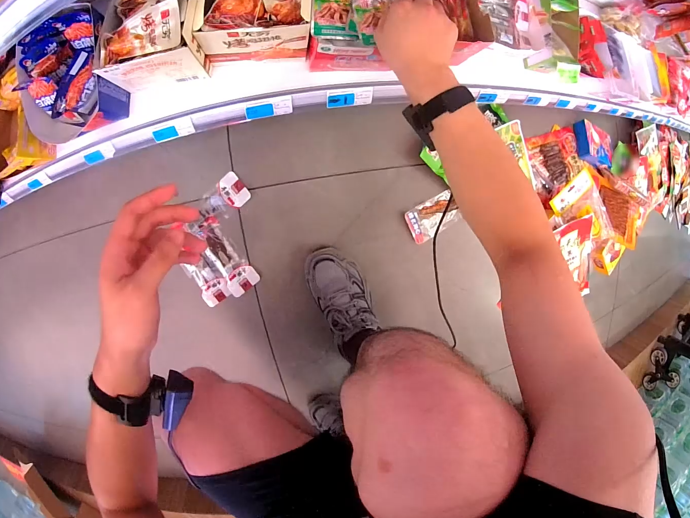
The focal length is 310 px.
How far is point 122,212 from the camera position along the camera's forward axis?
0.729 feet

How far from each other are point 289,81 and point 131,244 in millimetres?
369

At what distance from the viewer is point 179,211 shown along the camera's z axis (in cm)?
25.5

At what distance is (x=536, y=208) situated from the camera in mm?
275

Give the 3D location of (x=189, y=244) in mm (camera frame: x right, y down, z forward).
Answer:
(-150, -11, 274)

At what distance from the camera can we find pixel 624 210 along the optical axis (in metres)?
0.641

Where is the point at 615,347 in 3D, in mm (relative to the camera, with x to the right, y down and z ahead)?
(1185, 432, 956)

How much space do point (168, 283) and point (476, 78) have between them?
756mm

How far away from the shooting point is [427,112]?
31.1 centimetres

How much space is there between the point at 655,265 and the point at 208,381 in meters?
1.735

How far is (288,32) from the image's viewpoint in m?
0.333

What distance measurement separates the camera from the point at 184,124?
446 mm

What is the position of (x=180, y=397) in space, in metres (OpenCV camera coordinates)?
(-0.170, 0.143, 0.264)

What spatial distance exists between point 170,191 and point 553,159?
0.848 meters

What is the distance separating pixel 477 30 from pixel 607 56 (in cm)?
38.1

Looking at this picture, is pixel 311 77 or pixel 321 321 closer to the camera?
pixel 311 77

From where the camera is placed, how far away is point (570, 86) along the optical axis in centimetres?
54.0

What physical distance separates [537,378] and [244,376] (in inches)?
24.83

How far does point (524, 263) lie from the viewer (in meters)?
0.276
